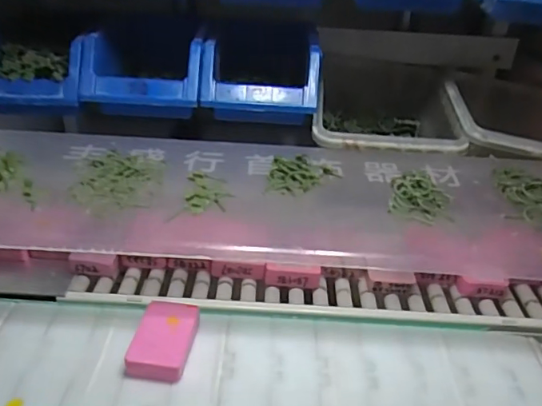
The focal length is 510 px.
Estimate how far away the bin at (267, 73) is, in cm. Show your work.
Edges: (201, 73), (319, 73)
Real size: about 13.2 cm
Size in pixels = 319 - 201 = 118 px
Distance from the camera = focal length * real size / size in pixels = 510 * 13.2 / 118 = 57.1 cm
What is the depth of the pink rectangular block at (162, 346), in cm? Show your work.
Edges: (174, 302), (148, 379)
Real size: about 6.6 cm
Size in pixels = sqrt((174 - 148)^2 + (379 - 302)^2) = 81 px
Distance from the camera = focal length * real size / size in pixels = 510 * 6.6 / 81 = 41.6 cm
